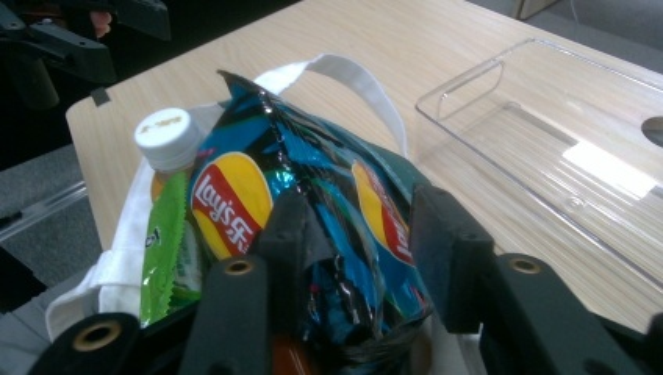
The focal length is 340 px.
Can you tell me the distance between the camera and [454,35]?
48.3cm

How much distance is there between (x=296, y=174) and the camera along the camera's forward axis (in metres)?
0.107

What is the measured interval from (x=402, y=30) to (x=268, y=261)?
20.41 inches

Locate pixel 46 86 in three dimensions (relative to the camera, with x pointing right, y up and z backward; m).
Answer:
(-0.236, 0.084, -0.279)

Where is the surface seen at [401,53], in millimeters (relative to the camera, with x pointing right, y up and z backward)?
(97, 187, -472)

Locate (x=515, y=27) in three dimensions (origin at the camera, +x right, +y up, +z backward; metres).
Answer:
(0.259, 0.227, -0.476)

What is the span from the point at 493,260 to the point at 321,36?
1.707ft

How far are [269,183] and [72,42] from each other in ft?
0.522

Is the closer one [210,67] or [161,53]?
[210,67]

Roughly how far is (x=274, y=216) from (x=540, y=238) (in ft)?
0.914

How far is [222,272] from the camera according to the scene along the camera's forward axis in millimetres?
65

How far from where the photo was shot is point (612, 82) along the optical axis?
385 millimetres

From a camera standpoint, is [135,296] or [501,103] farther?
[501,103]

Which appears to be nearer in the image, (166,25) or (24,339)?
(166,25)

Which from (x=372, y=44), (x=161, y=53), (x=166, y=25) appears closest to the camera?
(x=166, y=25)

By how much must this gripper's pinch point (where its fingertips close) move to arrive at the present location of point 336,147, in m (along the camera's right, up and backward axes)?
(-0.007, 0.024, -0.031)

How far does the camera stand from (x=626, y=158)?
32.1 centimetres

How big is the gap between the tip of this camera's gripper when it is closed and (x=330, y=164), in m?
0.022

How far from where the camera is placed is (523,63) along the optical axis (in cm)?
42.5

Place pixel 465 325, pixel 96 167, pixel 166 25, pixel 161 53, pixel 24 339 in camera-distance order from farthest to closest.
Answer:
pixel 161 53, pixel 96 167, pixel 24 339, pixel 166 25, pixel 465 325

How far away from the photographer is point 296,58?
19.58 inches

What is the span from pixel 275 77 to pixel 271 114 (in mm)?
91

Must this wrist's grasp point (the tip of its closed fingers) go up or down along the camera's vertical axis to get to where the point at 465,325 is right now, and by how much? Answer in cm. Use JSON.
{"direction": "down", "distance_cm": 2.5}

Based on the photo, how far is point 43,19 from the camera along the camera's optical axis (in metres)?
0.233

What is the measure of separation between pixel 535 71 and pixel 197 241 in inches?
17.24

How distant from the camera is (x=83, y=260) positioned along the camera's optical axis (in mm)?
1084

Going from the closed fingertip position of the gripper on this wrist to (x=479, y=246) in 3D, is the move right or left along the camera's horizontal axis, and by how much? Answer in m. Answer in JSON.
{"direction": "right", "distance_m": 0.022}
